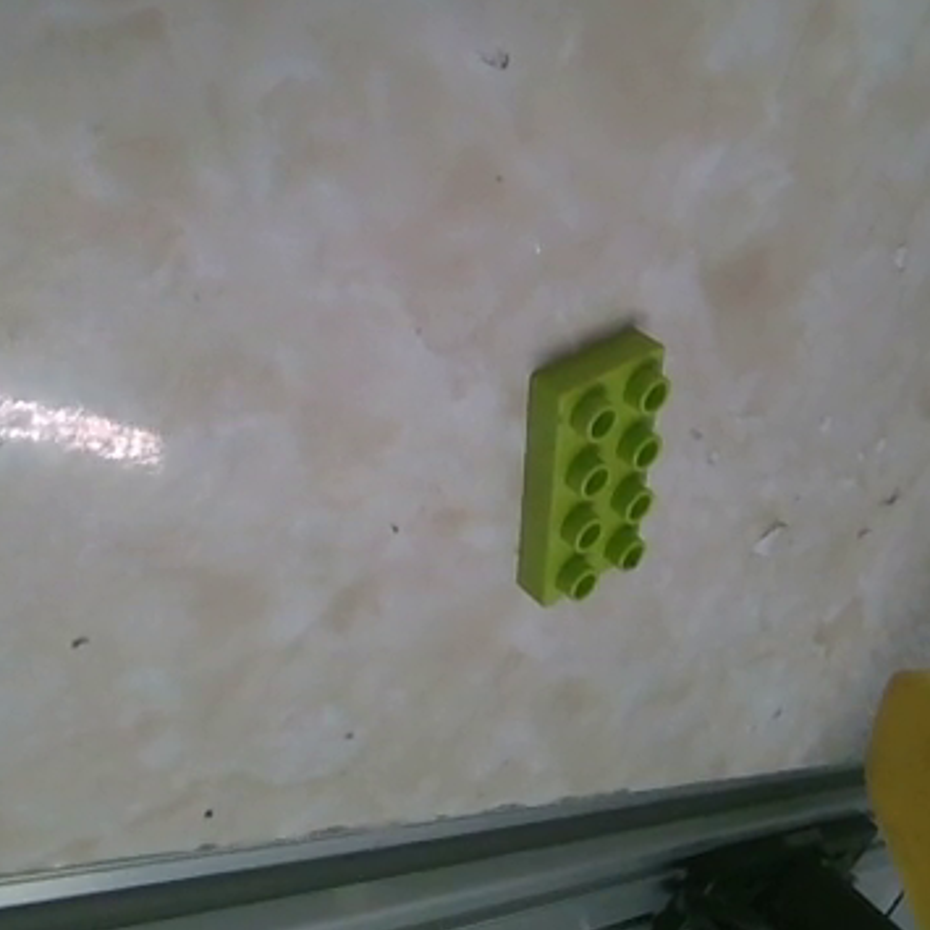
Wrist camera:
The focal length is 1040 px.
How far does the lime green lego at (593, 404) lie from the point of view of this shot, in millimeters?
214

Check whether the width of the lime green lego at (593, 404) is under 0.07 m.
yep

